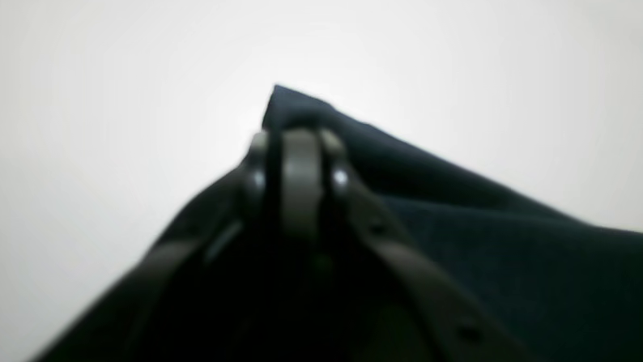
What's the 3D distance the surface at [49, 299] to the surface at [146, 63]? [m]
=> 0.117 m.
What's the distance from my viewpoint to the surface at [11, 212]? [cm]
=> 17.5 cm.
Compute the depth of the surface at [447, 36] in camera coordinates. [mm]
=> 239 mm.
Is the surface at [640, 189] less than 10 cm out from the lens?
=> No.
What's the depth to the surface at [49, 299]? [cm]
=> 16.4 cm.
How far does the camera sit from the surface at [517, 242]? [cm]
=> 19.0 cm.
